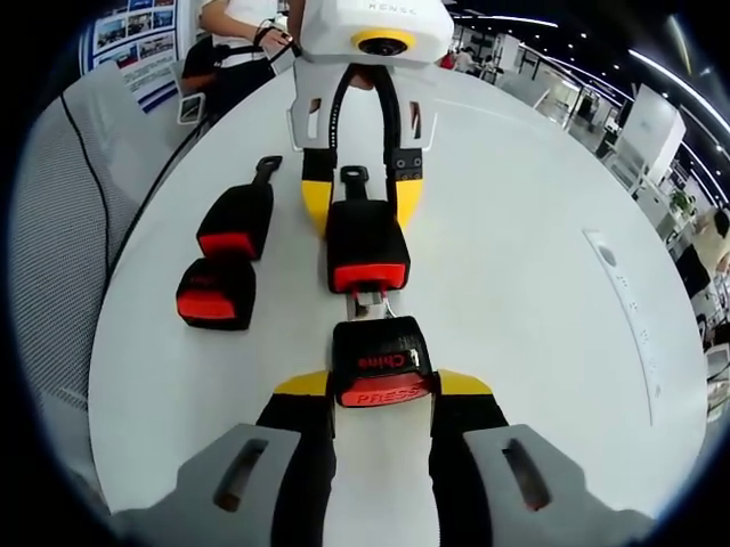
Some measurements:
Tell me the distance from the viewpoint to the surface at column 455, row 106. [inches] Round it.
20 inches.

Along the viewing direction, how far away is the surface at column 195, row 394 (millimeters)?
107 millimeters.

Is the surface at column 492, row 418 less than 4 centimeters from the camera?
No.

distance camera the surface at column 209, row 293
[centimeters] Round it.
12 centimeters.

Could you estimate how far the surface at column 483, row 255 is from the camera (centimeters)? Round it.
20 centimeters.

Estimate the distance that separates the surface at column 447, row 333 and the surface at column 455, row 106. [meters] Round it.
0.61 meters.

